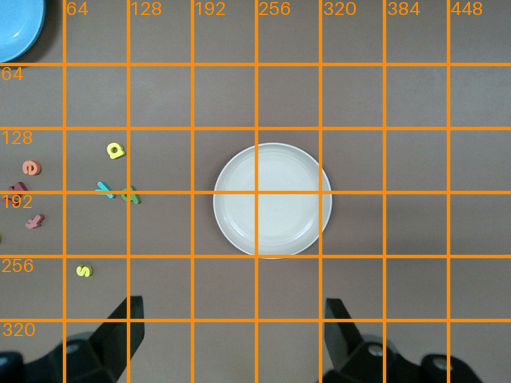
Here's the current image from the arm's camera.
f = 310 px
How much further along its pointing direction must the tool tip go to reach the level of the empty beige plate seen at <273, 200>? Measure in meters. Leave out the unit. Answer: 0.374
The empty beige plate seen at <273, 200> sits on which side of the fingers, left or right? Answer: right
